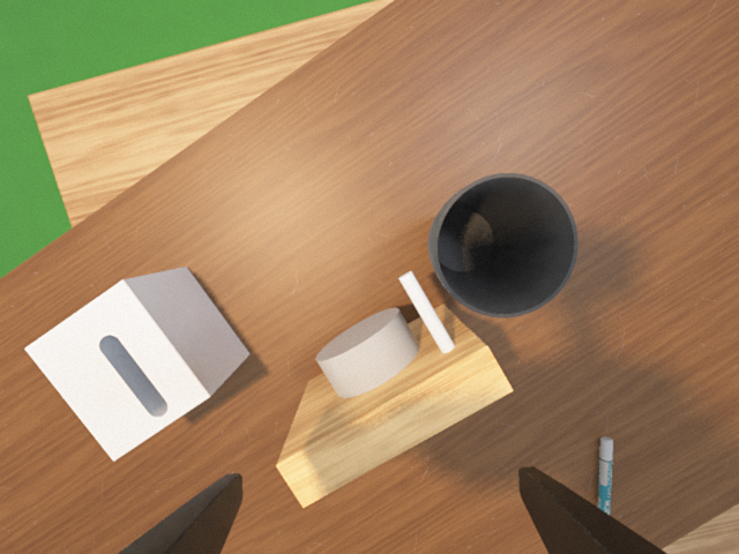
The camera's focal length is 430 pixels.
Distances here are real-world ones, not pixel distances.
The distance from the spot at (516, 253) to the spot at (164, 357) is 0.191 m.
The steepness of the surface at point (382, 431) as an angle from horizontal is 0 deg.
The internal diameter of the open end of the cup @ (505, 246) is 0.059 m.
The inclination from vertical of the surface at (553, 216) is 4 deg.
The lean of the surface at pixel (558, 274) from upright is 3 deg.
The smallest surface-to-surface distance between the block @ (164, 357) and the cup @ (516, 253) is 0.125 m.
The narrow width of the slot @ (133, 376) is 0.011 m.
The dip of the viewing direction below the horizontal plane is 84 deg.
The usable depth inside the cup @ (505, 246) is 0.083 m.
